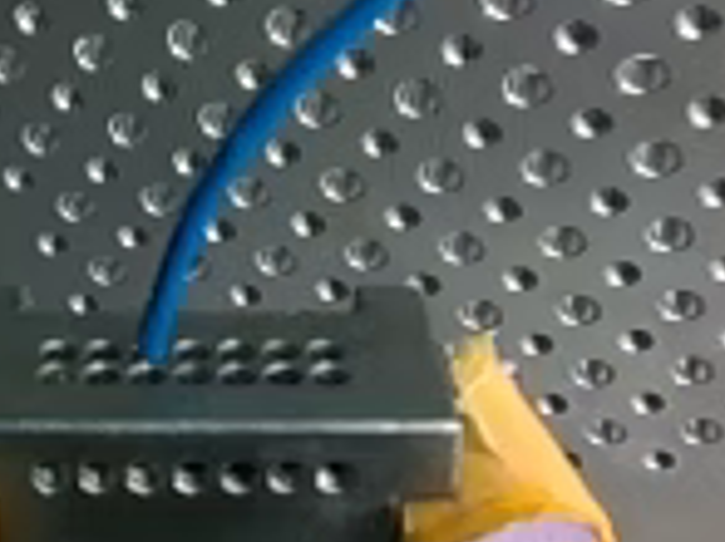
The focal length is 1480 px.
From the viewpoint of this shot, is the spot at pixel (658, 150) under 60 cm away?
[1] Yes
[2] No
1
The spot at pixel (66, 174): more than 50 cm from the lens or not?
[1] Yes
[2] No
2
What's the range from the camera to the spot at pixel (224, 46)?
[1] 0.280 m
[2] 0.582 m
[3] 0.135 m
1
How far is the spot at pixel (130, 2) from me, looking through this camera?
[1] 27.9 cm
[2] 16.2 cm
1
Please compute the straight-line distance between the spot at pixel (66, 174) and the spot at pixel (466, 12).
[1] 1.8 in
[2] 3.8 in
2
